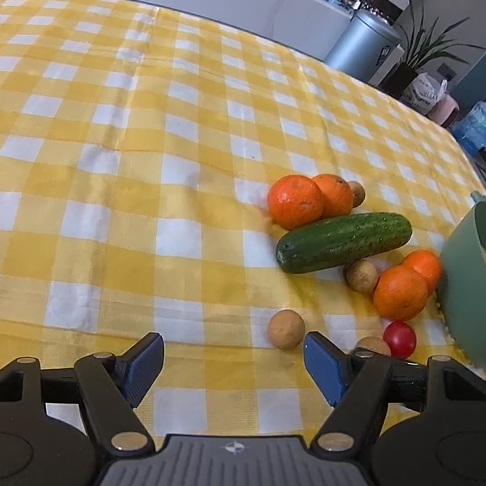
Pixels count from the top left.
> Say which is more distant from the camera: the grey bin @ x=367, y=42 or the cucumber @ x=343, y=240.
the grey bin
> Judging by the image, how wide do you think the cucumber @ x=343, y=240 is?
0.036 m
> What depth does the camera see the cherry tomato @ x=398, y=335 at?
0.245 m
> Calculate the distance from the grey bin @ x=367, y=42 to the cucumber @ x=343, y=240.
1.528 m
